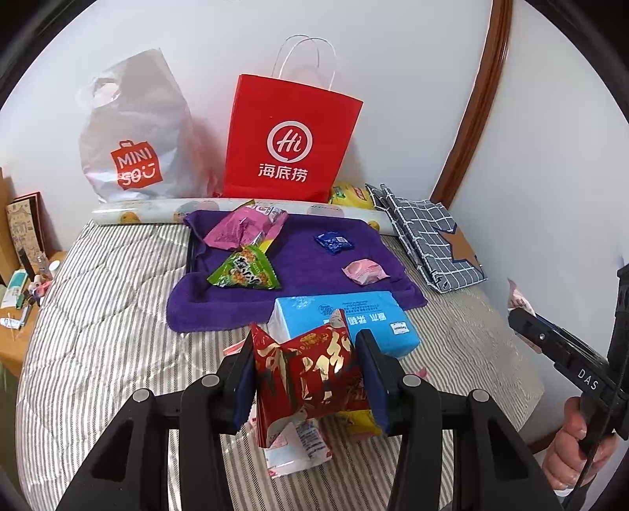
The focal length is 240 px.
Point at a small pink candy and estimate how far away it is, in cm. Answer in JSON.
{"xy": [365, 272], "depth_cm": 37.6}
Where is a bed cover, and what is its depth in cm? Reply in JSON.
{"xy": [121, 327], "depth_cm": 21.8}
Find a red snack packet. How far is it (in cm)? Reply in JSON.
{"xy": [306, 377], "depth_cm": 9.2}
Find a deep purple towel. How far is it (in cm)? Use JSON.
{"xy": [306, 270], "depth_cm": 37.7}
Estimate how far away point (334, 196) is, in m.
0.53
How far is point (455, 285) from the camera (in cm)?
44.3
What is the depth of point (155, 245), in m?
0.33
